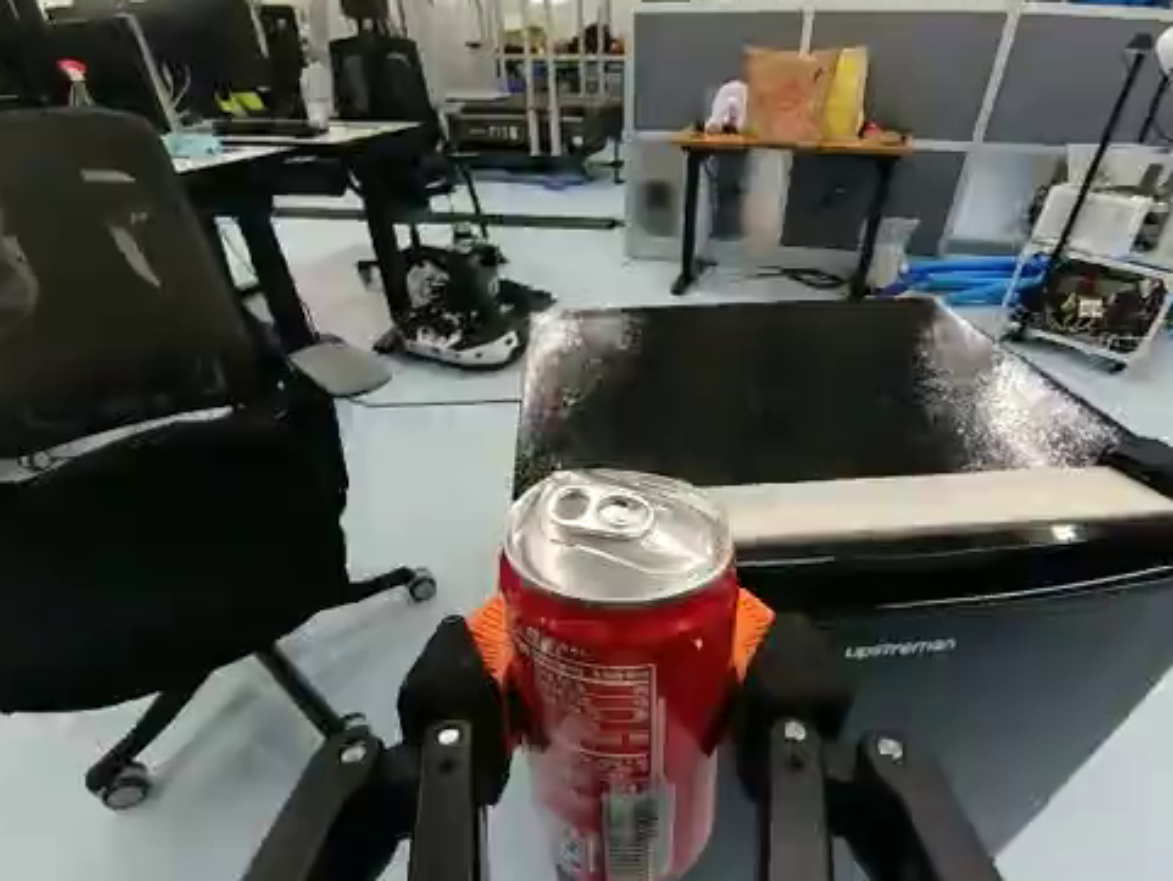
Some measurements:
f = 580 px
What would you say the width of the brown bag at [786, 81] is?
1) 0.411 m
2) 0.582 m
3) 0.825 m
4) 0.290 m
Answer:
4
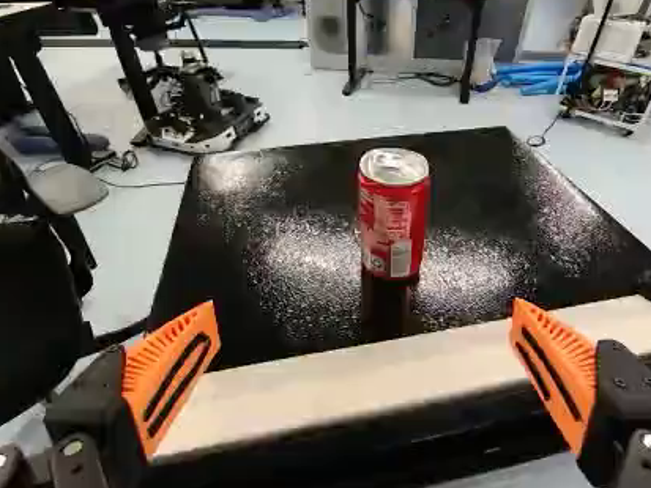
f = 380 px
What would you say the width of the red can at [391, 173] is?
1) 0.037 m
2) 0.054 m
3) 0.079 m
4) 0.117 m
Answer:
2
